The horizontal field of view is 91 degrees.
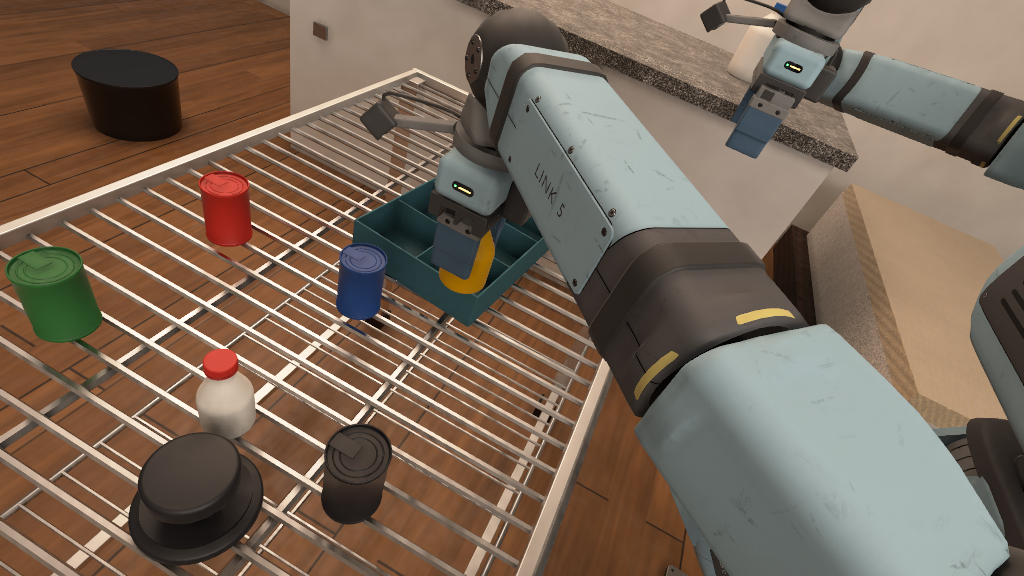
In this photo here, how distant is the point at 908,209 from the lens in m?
2.422

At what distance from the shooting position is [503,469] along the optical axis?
1.469 metres

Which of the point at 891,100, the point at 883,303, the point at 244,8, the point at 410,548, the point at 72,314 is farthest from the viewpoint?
the point at 244,8

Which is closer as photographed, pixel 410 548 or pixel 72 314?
pixel 410 548

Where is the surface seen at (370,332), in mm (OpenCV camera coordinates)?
(-473, 149, 1697)

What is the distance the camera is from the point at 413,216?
733mm

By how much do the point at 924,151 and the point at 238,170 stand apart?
3214mm

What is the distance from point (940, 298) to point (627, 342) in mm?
2159

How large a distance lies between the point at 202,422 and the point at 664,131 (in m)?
1.574

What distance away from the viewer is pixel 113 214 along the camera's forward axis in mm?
1759

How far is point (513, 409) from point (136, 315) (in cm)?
116.4

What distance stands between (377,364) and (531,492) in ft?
3.880

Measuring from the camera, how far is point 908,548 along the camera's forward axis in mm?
145

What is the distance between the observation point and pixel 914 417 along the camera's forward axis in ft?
0.578

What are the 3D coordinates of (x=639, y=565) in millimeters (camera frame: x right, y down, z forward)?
(345, 752, 1375)

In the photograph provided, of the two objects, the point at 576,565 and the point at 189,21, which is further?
the point at 189,21

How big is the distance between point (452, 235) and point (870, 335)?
69.69 inches

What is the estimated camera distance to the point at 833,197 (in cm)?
278.0

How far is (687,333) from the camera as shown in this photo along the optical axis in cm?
19.3

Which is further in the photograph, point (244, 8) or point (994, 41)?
point (244, 8)

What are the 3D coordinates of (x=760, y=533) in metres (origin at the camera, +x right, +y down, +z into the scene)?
(0.085, 0.083, 0.173)

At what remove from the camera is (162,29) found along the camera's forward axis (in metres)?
2.844

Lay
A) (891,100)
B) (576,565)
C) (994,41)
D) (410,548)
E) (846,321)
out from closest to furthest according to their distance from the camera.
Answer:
1. (410,548)
2. (891,100)
3. (576,565)
4. (846,321)
5. (994,41)
